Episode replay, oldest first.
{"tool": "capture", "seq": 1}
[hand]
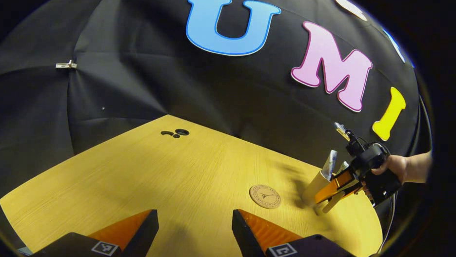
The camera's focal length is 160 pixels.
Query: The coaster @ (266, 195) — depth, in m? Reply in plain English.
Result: Approximately 0.341 m.
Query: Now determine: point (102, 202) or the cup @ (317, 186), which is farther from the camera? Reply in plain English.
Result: I think the cup @ (317, 186).
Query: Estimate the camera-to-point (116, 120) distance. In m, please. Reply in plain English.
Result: Roughly 0.523 m from the viewpoint.
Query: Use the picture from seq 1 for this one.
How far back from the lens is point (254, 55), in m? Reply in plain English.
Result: Close to 0.483 m.
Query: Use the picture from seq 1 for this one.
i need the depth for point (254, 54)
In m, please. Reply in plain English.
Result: Point (254, 54) sits about 0.481 m away.
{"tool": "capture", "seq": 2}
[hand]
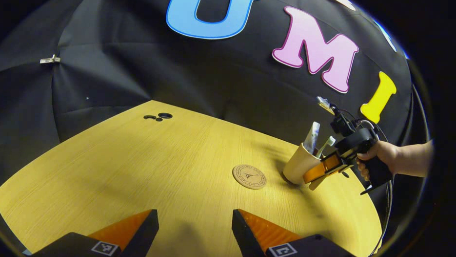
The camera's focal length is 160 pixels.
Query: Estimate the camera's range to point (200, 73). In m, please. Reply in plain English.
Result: Around 0.540 m.
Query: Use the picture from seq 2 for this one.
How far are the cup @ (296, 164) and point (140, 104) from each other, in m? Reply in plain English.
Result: I get 0.609 m.
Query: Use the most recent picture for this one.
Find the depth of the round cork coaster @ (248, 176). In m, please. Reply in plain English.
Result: Roughly 0.355 m.
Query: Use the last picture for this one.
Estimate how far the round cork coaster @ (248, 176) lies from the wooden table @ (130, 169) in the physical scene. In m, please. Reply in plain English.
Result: roughly 0.265 m
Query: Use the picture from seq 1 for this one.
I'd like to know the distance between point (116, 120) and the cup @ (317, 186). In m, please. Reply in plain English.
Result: Looks like 0.753 m.
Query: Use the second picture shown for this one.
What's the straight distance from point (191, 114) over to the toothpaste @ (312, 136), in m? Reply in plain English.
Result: My estimate is 0.448 m.
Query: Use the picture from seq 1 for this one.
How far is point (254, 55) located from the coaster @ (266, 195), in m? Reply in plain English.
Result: About 0.484 m.
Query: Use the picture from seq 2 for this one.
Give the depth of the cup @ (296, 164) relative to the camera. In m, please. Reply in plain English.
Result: Roughly 0.378 m.
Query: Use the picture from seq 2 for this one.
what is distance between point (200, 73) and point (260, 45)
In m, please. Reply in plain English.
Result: It's about 0.249 m.
